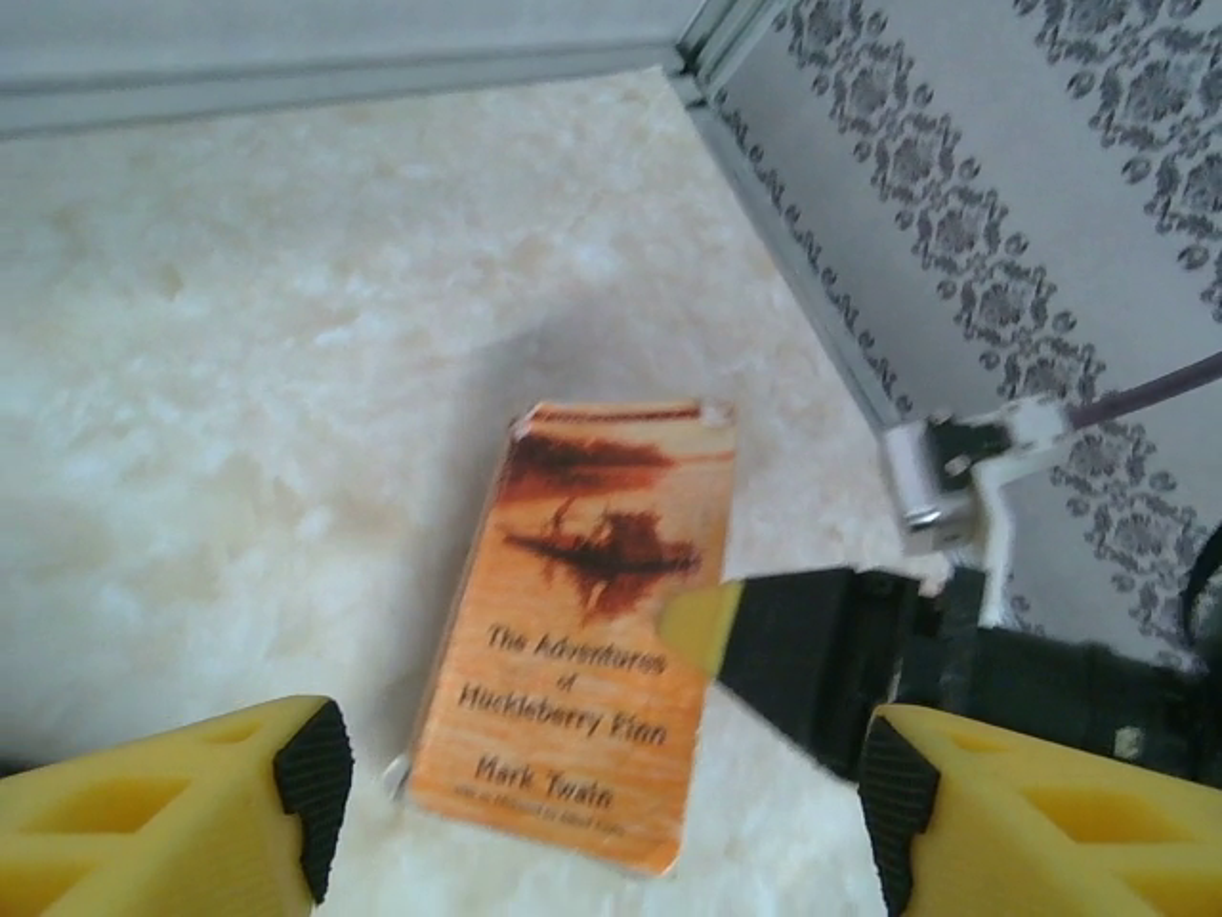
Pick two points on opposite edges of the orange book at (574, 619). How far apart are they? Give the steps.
Actual size ~ 16.4 cm
Edges: (538, 839), (611, 405)
Size in the image = sqrt((611 - 538)**2 + (839 - 405)**2) = 440 px
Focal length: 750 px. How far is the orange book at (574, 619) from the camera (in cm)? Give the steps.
Distance from the camera = focal length * actual size / size in the image = 750 * 16.4 / 440 = 28.0 cm
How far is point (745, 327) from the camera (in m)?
0.496
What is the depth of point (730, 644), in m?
0.244
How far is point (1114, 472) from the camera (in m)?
0.494
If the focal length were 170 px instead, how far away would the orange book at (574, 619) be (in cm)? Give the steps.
Distance from the camera = focal length * actual size / size in the image = 170 * 16.4 / 440 = 6.3 cm
